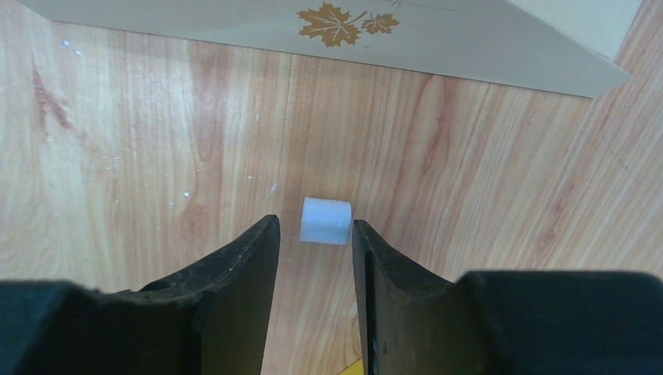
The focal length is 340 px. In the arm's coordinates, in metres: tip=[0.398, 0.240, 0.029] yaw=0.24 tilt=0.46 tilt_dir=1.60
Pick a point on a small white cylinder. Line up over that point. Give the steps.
Small white cylinder: pixel (326, 219)
Going straight down, the gripper lands at: (314, 226)
Offset right in the picture ≈ 0.004 m
Offset up in the picture ≈ 0.005 m
Picture right, in the arm's axes = (cos(yaw), sin(yaw)) = (cos(0.24), sin(0.24)) = (0.971, 0.238)
Picture up, in the arm's axes = (-sin(yaw), cos(yaw)) = (-0.238, 0.971)
Move = offset right · picture right + offset up · picture up = 0.004 · (0.971, 0.238) + 0.005 · (-0.238, 0.971) = (0.003, 0.006) m
New position = tip + move = (0.398, 0.240) + (0.003, 0.006) = (0.401, 0.246) m
Distance to move = √(0.003² + 0.006²) = 0.007 m
Lined up already (within 0.02 m)? 0.007 < 0.02, so yes
